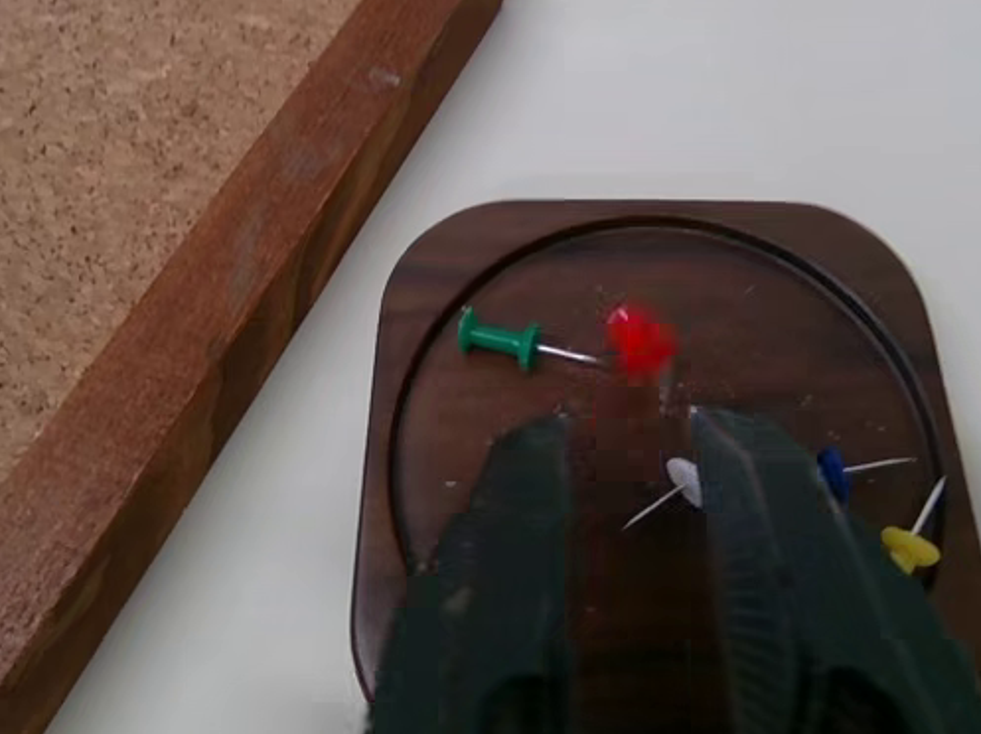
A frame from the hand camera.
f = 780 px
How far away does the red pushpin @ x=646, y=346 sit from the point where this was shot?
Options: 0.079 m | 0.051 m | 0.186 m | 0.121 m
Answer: 0.121 m
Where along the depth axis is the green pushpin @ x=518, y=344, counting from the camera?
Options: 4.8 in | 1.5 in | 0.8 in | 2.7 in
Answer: 4.8 in
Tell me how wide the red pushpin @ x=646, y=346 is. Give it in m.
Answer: 0.012 m
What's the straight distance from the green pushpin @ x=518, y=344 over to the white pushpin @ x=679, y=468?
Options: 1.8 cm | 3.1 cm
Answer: 3.1 cm
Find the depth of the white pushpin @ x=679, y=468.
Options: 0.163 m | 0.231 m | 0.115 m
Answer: 0.115 m
